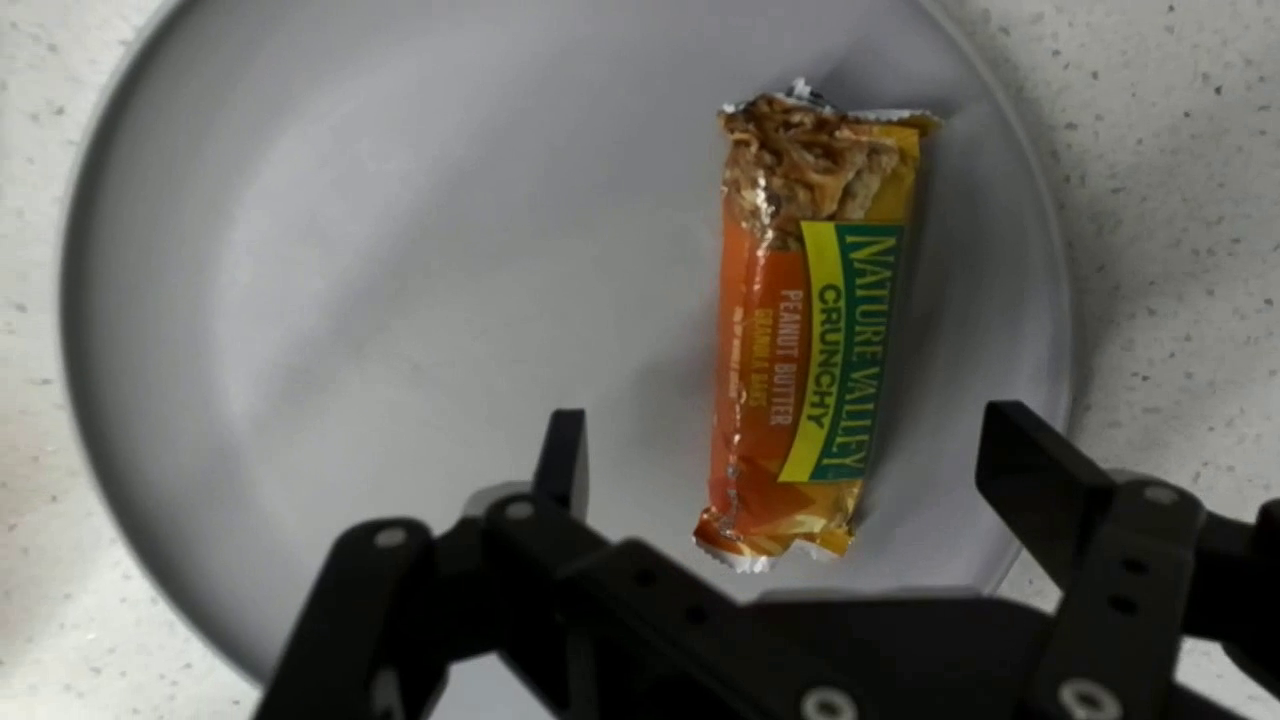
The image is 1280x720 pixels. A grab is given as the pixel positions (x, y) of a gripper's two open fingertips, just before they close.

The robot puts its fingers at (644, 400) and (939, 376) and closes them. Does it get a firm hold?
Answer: Yes

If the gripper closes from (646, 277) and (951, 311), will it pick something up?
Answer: Yes

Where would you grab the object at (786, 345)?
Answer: [[668, 333], [913, 359]]

